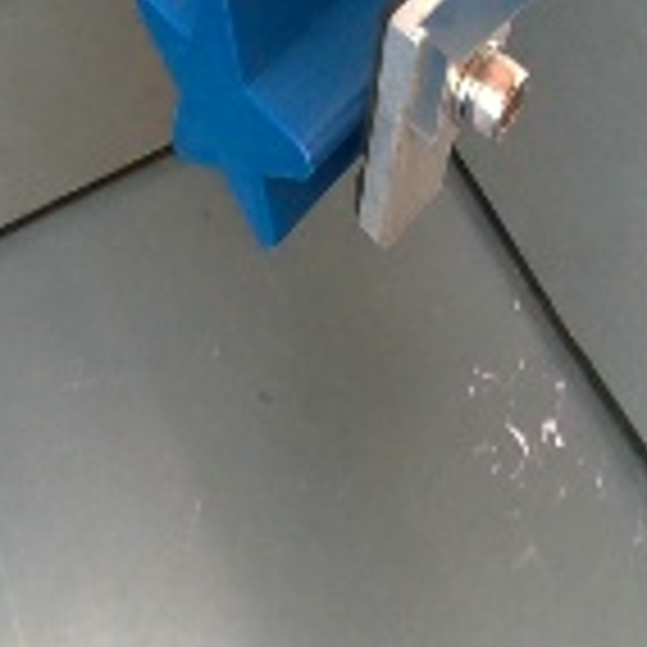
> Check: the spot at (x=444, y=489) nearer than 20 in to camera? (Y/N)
Y
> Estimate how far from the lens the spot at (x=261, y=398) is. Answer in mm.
312 mm
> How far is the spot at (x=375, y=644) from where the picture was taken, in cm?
28.1 cm
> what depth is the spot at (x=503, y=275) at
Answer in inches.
13.7 in
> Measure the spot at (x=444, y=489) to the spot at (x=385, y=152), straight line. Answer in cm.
20.8 cm
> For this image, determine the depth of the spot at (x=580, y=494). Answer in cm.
31.2 cm
